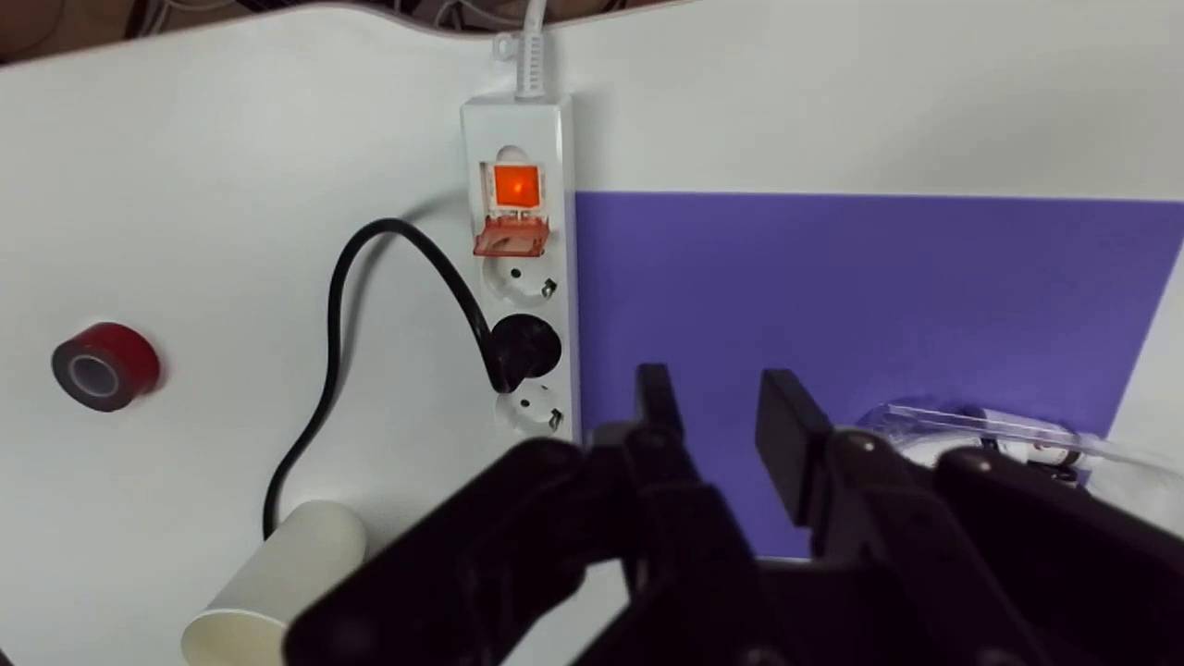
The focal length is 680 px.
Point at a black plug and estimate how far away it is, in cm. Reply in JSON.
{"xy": [529, 344], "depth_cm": 35.9}
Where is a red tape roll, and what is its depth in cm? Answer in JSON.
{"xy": [105, 364], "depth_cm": 41.6}
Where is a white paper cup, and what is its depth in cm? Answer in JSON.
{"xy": [297, 565], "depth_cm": 43.1}
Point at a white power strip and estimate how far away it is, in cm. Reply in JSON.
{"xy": [518, 120], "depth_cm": 31.5}
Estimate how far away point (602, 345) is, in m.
0.408
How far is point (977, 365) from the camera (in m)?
0.398
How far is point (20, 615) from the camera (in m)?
0.563
